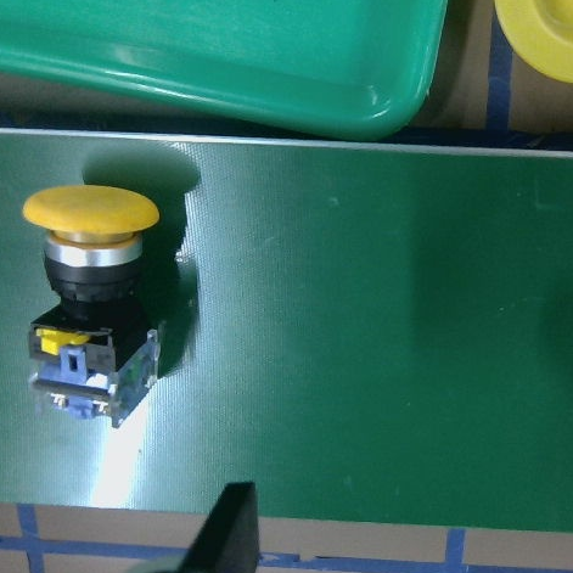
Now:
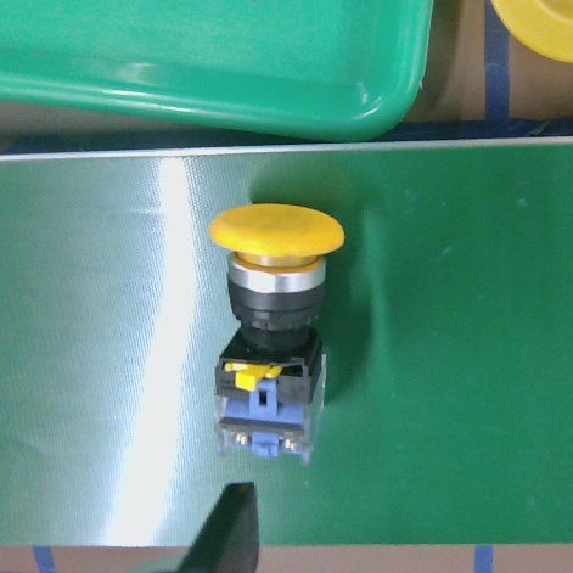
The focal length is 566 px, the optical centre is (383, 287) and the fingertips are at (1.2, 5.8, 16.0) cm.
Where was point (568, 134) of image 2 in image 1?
[562, 149]
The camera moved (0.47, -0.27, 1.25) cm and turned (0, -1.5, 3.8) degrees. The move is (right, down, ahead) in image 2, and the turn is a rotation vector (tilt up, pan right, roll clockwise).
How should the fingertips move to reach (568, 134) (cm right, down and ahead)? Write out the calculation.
Match in image 1: (562, 149)
Lens distortion: small
With the camera's turn undone = (562, 149) rotated by (0, 1.5, -3.8) degrees = (569, 136)
Shift in y = 136 - 134 = 2 px, too small to triangulate
Depth by eye ≈ 23.9 cm
Right of the camera = (x - centre x) × depth / focal length = (568 - 383) × 23.9 / 566 = 7.8 cm
Down from the camera = (y - centre y) × depth / focal length = (134 - 287) × 23.9 / 566 = -6.5 cm
Offset = (right, down, depth) - fingertips = (7.8, -6.5, 23.9) - (1.2, 5.8, 16.0) = (6.6, -12.3, 7.9) cm
If I closed now, would that point be between the fingertips? no
